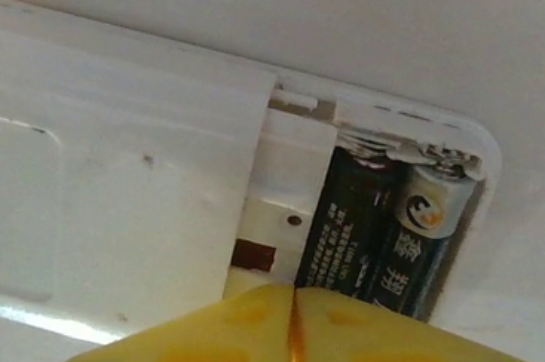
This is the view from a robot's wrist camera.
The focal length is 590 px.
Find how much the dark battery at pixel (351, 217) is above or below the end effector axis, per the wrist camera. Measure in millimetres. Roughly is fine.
up: 20
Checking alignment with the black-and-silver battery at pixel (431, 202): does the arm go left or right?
right
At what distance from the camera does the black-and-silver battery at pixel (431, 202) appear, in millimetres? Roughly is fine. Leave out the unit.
81
